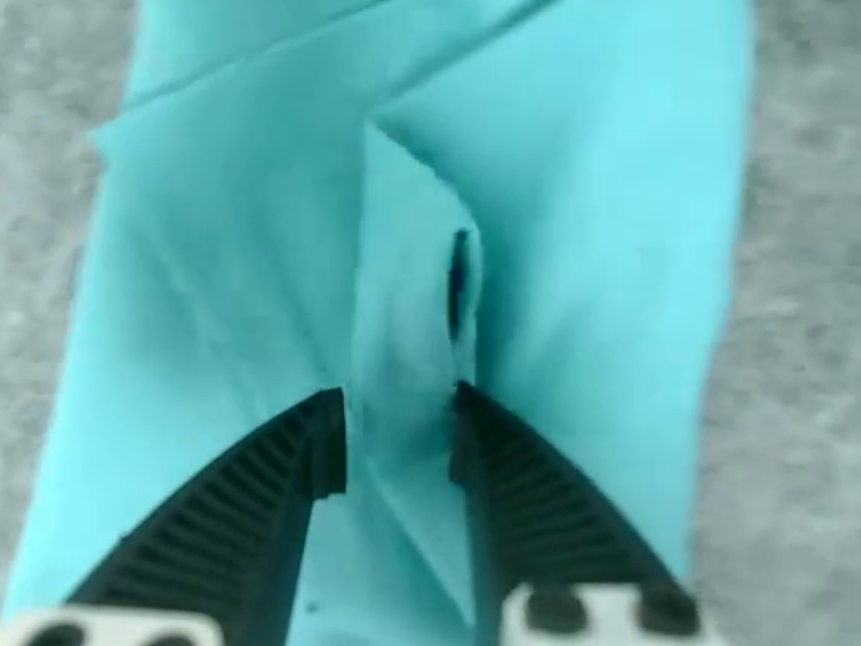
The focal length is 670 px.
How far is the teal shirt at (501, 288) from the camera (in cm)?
13.9
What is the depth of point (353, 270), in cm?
13.3
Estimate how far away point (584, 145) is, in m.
0.123
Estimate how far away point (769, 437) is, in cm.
13.2
